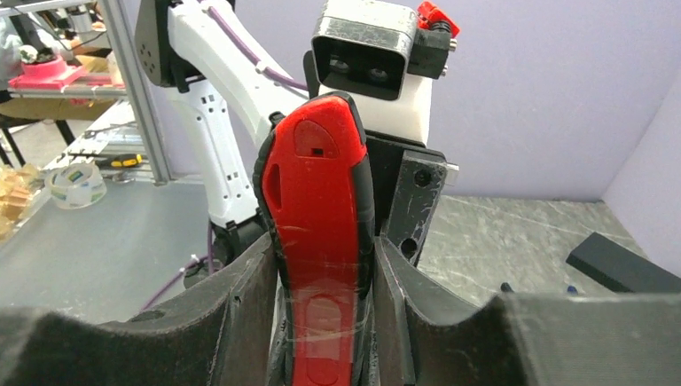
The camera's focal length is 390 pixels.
Q1. Depth to the point at (x=341, y=162), please. Answer in centimetres. Leave out the unit.
A1. 11.5

Q2. How far away does the point at (x=397, y=139) sit from the point where this was shot? Answer in centimetres. Leave out the unit.
A2. 18.8

Q3. Checking: how far is the point at (x=397, y=139) from the point at (x=608, y=66)? Answer in centimetres. Leave out the unit.
A3. 72.8

Q4. depth of the point at (x=13, y=216) relative to the point at (x=152, y=312), how much more
Answer in centimetres. Leave out the unit.
A4. 65.7

Q5. Can you tell how far the point at (x=657, y=168) is from the camera? Answer in centimetres. Leave out the unit.
A5. 73.8

Q6. I need the actual distance from the point at (x=152, y=312) to the point at (x=13, y=216), not the on-screen one. Answer in centimetres. Leave out the unit.
A6. 88.3

Q7. is the camera less than 120 centimetres away from the point at (x=454, y=119)
A7. Yep.

Q8. Where along the depth axis is the point at (x=608, y=66), counting from the camera? Answer in centimetres. Leave out the unit.
A8. 70.4

